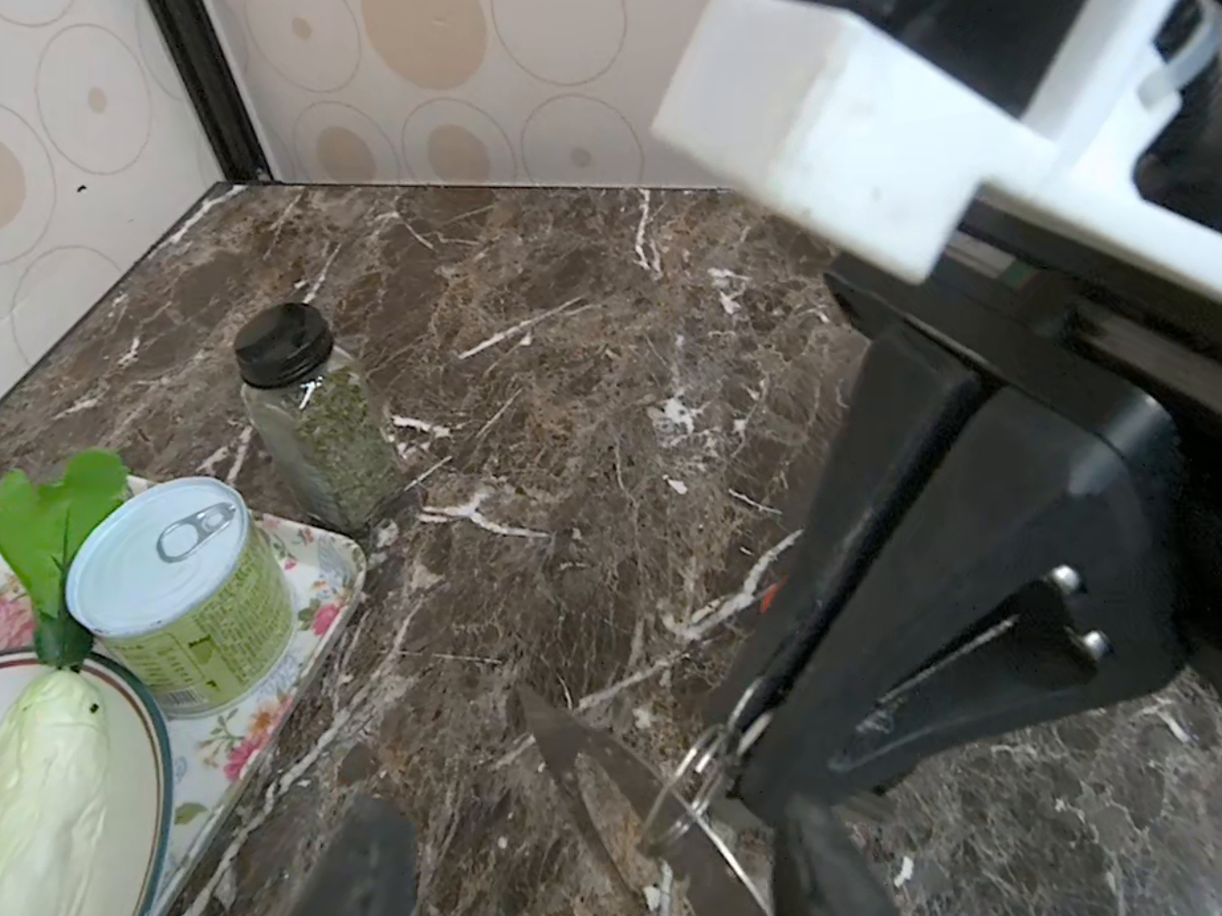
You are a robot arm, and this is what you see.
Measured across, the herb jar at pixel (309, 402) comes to 2.1 in.
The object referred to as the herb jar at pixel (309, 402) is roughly 4.4 in long.
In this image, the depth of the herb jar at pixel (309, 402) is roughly 15.7 in.
